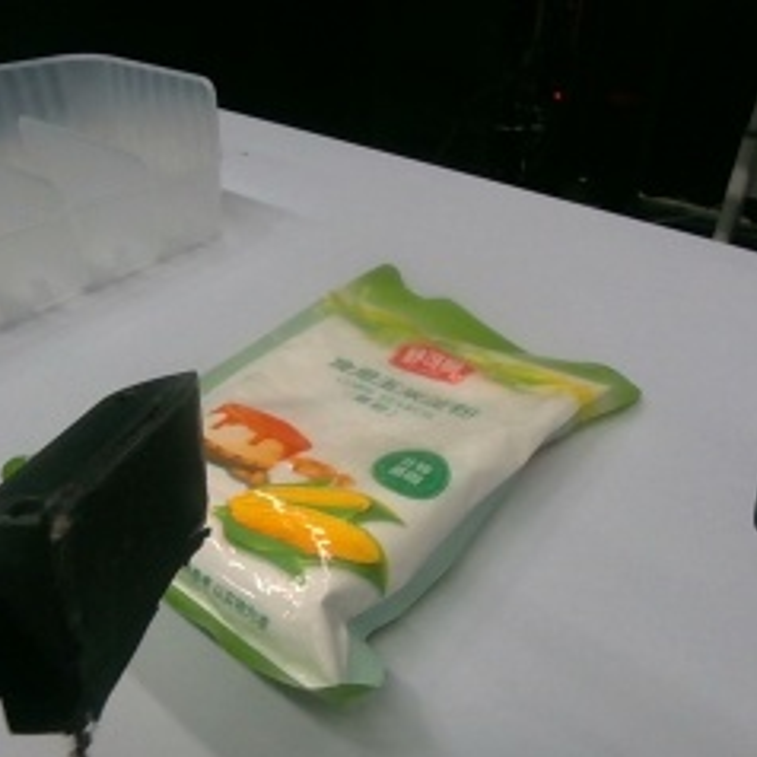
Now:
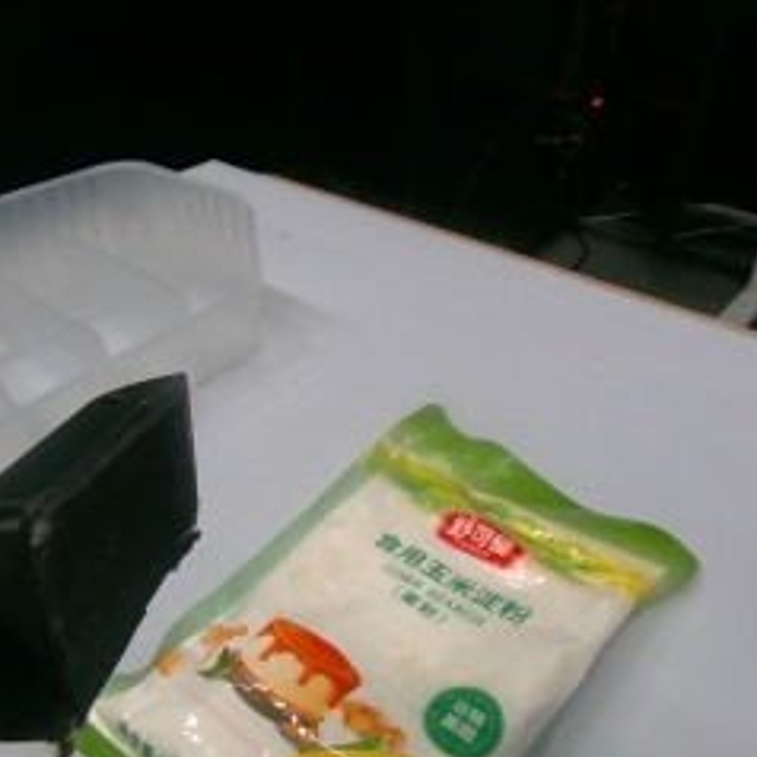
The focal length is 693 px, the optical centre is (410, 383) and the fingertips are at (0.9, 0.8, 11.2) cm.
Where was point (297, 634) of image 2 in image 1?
[249, 413]
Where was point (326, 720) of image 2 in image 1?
[275, 467]
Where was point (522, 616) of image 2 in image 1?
[471, 414]
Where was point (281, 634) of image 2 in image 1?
[233, 412]
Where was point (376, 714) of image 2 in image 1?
[326, 466]
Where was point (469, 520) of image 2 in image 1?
[421, 349]
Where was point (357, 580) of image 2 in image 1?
[311, 385]
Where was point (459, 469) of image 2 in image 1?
[413, 317]
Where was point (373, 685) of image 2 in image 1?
[324, 449]
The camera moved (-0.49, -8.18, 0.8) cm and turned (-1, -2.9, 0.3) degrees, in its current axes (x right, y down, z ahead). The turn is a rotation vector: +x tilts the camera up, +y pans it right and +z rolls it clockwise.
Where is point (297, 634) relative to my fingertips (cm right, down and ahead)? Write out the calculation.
Match in image 1: (249, 413)
Lens distortion: small
Corrected for the turn = (249, 413) rotated by (1, 2.9, -0.3) degrees = (286, 401)
Disparity in y = 401 - 634 = -233 px
Pixels from centre = 401 - 383 = 18 px
Depth = (focal length * move down - pixels from centre * move ahead) / disparity = (693 * (-8.18) - 18 * 0.8) / (-233) = (-5668.74 - 14.4) / (-233) = -5683.14 / (-233) = 24.4 cm
Right of the camera = (x - centre x) * depth / focal length = (297 - 410) * 24.4 / 693 = -4.0 cm
Down from the camera = (y - centre y) * depth / focal length = (634 - 383) * 24.4 / 693 = 8.8 cm
Offset = (right, down, depth) - fingertips = (-4.0, 8.8, 24.4) - (0.9, 0.8, 11.2) = (-4.9, 8.0, 13.2) cm
If I closed now, would that point be between the fingertips? no
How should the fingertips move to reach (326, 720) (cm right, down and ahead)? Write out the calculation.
Match in image 1: (275, 467)
Lens distortion: small
Corrected for the turn = (275, 467) rotated by (1, 2.9, -0.3) degrees = (312, 455)
Disparity in y = 455 - 720 = -265 px
Pixels from centre = 455 - 383 = 72 px
Depth = (focal length * move down - pixels from centre * move ahead) / disparity = (693 * (-8.18) - 72 * 0.8) / (-265) = (-5668.74 - 57.6) / (-265) = -5726.34 / (-265) = 21.6 cm
Right of the camera = (x - centre x) * depth / focal length = (326 - 410) * 21.6 / 693 = -2.6 cm
Down from the camera = (y - centre y) * depth / focal length = (720 - 383) * 21.6 / 693 = 10.5 cm
Offset = (right, down, depth) - fingertips = (-2.6, 10.5, 21.6) - (0.9, 0.8, 11.2) = (-3.5, 9.7, 10.4) cm
If I closed now, would that point be between the fingertips? no
